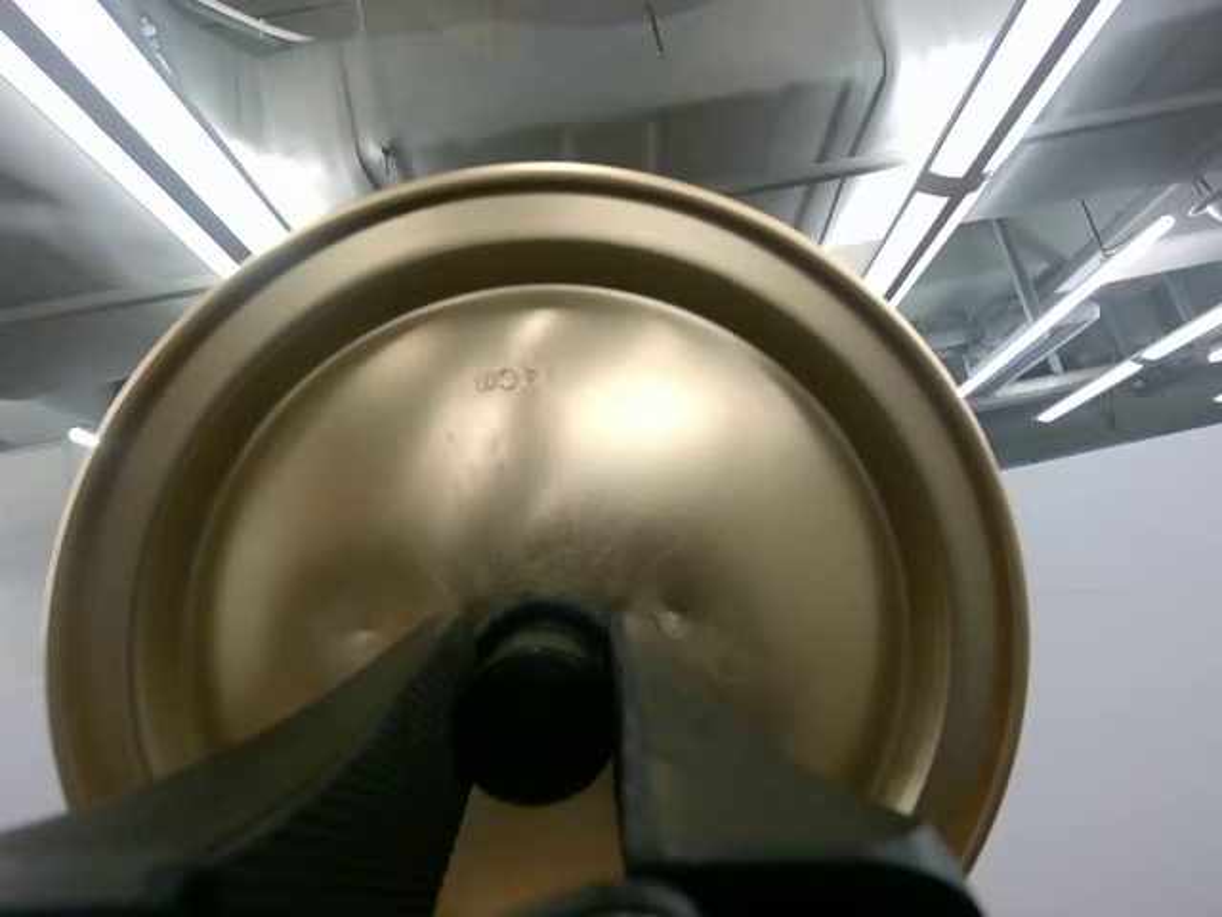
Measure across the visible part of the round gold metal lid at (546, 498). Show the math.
True size ≈ 17.4 cm
Edges: (87, 469), (1011, 529)
Size in the image = √((1011 − 87)² + (529 − 469)²) = 926 px
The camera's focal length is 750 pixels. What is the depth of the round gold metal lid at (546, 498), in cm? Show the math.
Distance = focal length × true size ÷ size in the image = 750 × 17.4 ÷ 926 = 14.1 cm
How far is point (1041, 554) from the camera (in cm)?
44.7
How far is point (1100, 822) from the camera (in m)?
0.41
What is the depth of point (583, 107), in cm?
171.1
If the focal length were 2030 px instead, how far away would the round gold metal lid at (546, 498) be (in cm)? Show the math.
Distance = focal length × true size ÷ size in the image = 2030 × 17.4 ÷ 926 = 38.1 cm
